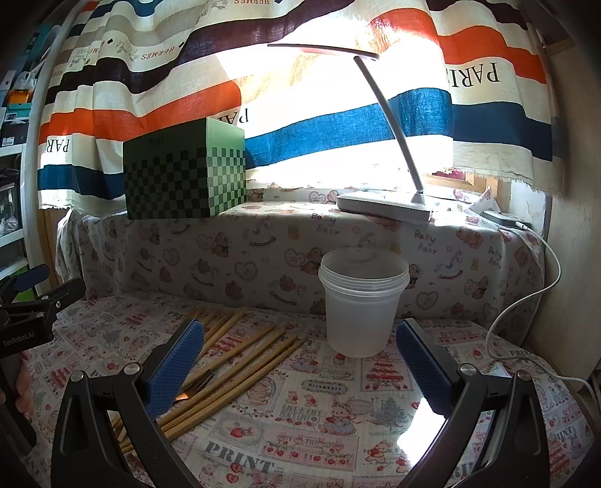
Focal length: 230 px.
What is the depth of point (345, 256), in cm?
28.3
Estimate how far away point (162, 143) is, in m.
0.25
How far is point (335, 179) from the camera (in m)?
0.38
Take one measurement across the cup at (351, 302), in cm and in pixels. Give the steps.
Actual size ~ 7.6 cm
Opposite edges: (325, 305), (400, 298)
Size in pixels = sqrt((400 - 325)**2 + (305 - 298)**2) = 75 px
